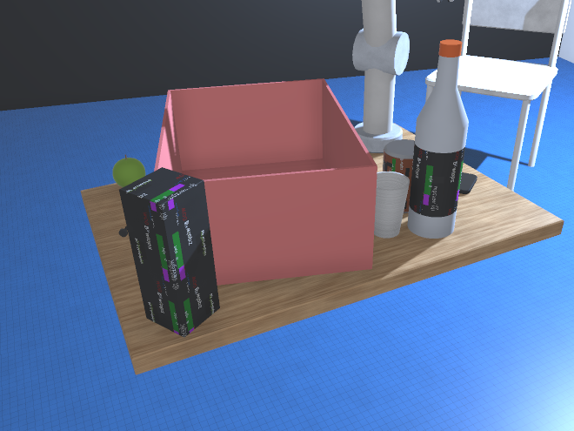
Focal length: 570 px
Question: For this image, is the bottle located at <439, 151> less than 0.4 m away from the camera?
Answer: No.

Question: What's the as-the-crow-flies distance from the box located at <172, 248> to the cup located at <390, 203> in m? Number only.
Answer: 0.367

Question: Please report the distance between the lens and the cup located at <390, 203>. I need it in m. Number only.
Answer: 0.884

Question: Work out how far point <363, 151> is from the camera's viewpoint. I need it in m. Number only.
Answer: 0.822

Question: How far does the box located at <172, 248> lie from the point of view of this shot in m? Number only.
Answer: 0.672

Question: What distance separates point <276, 317> from the camera in m? Number only.
Answer: 0.779

